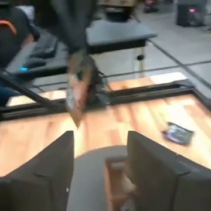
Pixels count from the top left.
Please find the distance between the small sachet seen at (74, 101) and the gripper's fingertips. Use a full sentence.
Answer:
Measured at the fingertips, my distance to the small sachet seen at (74, 101) is 6.8 cm.
